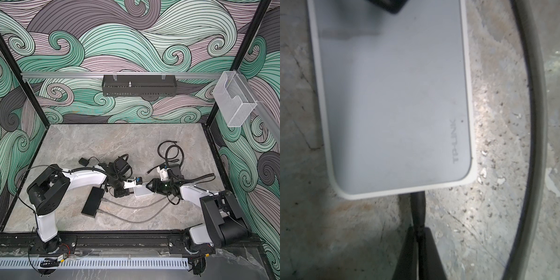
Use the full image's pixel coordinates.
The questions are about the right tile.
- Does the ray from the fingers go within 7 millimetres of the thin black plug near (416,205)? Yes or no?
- No.
